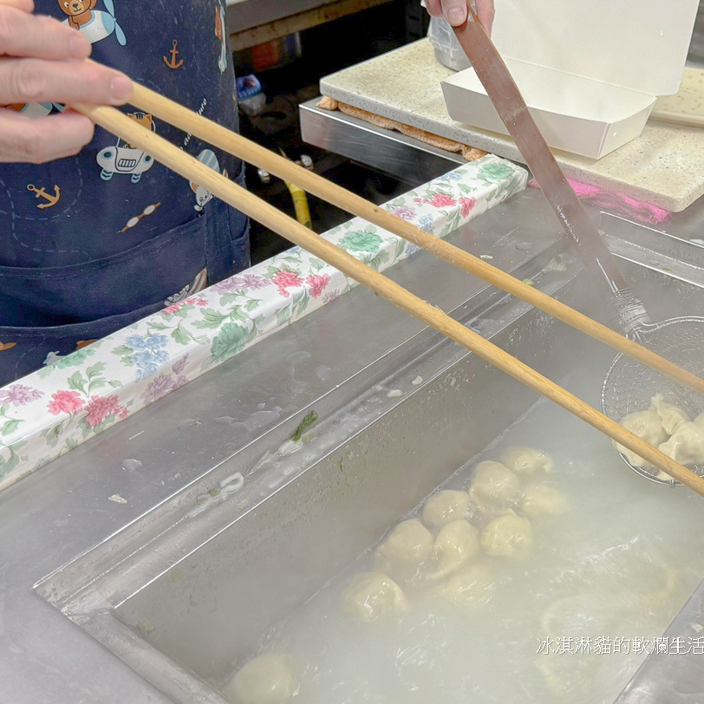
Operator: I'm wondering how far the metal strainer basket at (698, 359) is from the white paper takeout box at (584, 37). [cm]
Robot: about 32.7 cm
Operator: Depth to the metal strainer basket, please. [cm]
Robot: about 80.1 cm
